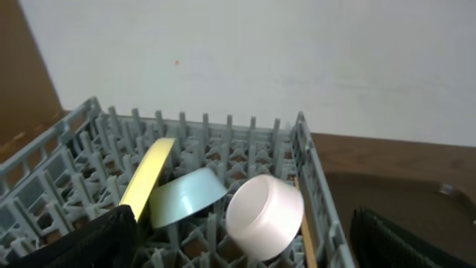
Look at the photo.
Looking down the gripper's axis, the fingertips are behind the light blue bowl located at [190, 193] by 18.0 cm.
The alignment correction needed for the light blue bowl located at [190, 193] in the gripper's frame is 6.4 cm to the left and 13.7 cm down.
